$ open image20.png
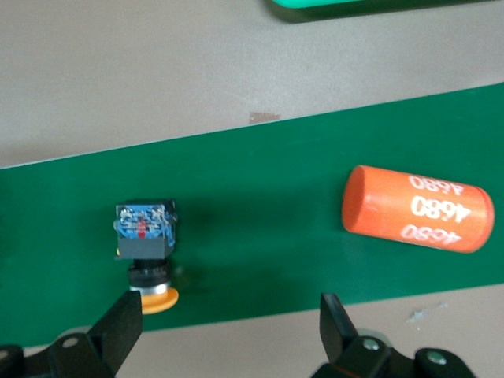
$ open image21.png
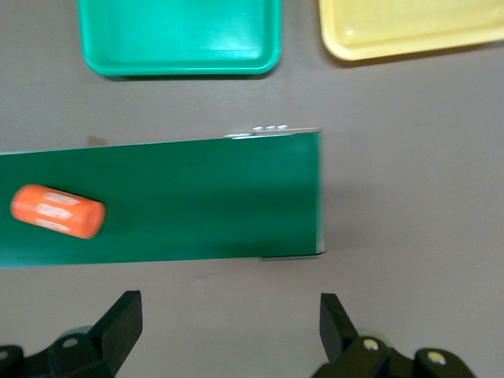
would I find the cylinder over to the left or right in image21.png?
left
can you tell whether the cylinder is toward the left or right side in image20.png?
right
